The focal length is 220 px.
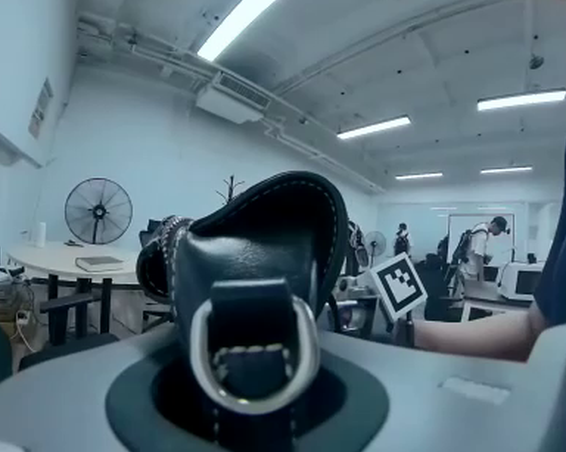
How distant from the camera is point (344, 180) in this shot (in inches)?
225.16

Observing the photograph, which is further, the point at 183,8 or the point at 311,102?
the point at 311,102

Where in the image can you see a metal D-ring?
(251, 352)

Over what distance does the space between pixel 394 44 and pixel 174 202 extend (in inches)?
145.12

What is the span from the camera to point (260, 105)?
2913mm

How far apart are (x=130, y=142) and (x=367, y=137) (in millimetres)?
4967

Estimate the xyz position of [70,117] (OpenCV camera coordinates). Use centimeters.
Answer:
(-251.4, -132.8, 174.0)

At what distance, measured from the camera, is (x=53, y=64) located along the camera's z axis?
105.6 centimetres

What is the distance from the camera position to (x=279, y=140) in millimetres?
3899

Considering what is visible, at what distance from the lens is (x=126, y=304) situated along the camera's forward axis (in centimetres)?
207.0

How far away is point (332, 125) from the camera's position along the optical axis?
184.43 inches

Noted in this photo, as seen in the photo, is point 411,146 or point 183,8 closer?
point 183,8

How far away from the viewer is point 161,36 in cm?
181.4

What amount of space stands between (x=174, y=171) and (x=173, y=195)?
0.343 m

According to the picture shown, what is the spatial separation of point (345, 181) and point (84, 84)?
573.0cm

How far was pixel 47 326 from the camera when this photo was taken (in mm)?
1151

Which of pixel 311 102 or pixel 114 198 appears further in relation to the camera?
pixel 311 102

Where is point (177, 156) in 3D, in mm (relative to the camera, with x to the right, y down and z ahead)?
(-1481, -997, 2840)
